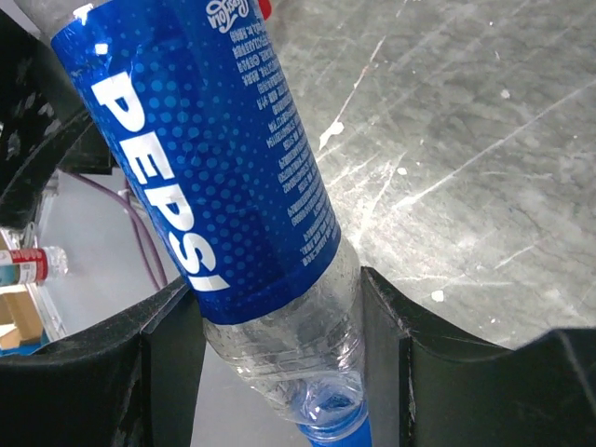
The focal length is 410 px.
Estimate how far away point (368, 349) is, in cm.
12.1
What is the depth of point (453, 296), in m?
0.32
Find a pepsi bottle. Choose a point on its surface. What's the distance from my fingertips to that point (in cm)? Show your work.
Where the fingertips would meet: at (287, 272), depth ≈ 14.9 cm
Pepsi bottle: at (209, 186), depth ≈ 8.9 cm
Ahead = object depth - fingertip depth = 8.9 - 14.9 = -6.0 cm
Right of the fingertips ≈ -1.5 cm
Down from the fingertips ≈ -2.6 cm
Distance = sqrt(ahead^2 + right^2 + down^2) = sqrt((-6.0)^2 + (-1.5)^2 + (-2.6)^2) = 6.7 cm
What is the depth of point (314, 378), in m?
0.12
